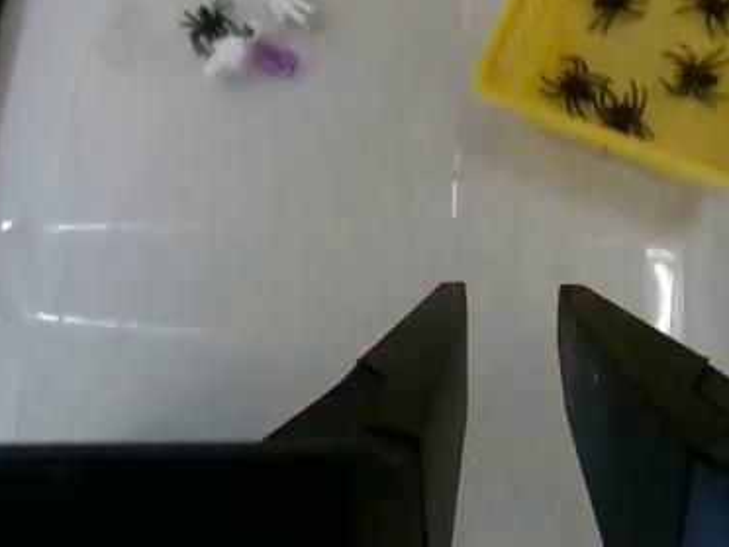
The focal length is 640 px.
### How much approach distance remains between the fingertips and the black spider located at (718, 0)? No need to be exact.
Around 211 millimeters.

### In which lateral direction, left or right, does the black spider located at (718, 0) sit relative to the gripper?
Right.

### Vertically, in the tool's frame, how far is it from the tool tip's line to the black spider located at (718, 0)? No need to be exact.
Up: 42 millimeters.

